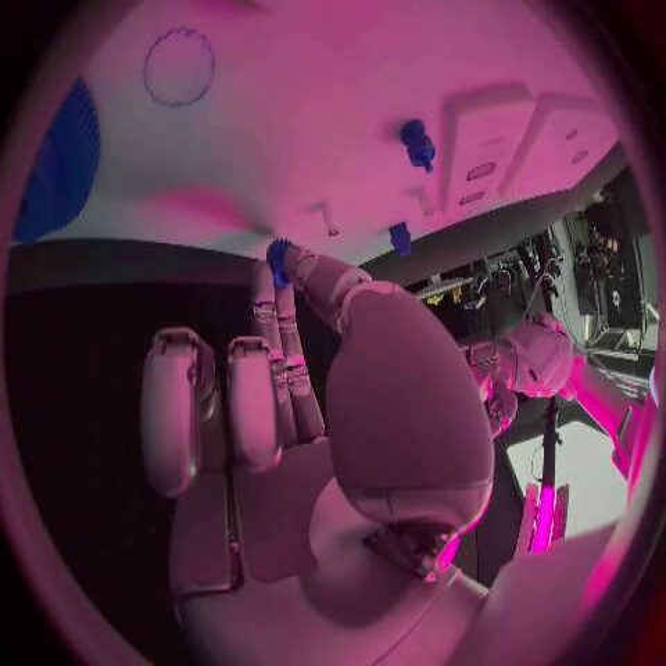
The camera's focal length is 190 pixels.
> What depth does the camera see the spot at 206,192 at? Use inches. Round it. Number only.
3
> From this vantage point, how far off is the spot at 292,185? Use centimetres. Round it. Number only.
9
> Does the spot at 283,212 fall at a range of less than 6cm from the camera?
no
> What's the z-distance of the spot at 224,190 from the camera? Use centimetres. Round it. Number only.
8
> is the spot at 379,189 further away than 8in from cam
no
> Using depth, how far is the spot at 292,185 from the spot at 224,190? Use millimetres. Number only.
38
